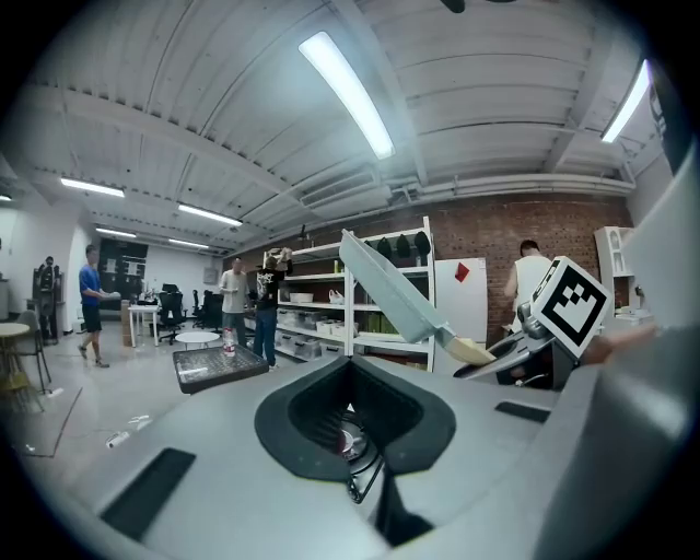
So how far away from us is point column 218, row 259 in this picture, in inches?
213.4 in
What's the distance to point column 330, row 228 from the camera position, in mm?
3125 mm
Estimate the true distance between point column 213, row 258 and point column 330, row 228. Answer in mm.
5257 mm
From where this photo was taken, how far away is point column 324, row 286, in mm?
2964 mm
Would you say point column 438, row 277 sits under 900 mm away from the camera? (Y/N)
N
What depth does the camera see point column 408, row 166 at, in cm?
195.8 cm
